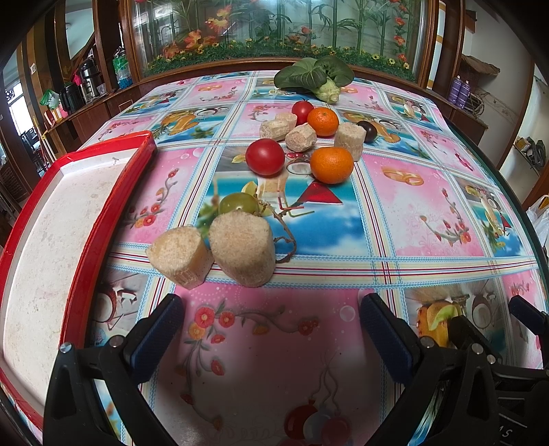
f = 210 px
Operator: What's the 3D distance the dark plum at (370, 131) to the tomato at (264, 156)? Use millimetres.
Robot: Close to 137 millimetres.
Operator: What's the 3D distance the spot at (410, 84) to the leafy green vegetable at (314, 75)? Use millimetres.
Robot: Close to 1087 millimetres.
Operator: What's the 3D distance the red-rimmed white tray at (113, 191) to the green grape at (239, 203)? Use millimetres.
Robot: Close to 102 millimetres.
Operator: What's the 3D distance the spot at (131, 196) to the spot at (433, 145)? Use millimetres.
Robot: Close to 413 millimetres.
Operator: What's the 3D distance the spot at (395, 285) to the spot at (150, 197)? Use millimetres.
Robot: Close to 203 millimetres.
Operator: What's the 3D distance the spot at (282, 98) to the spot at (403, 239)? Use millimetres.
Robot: Close to 301 millimetres.
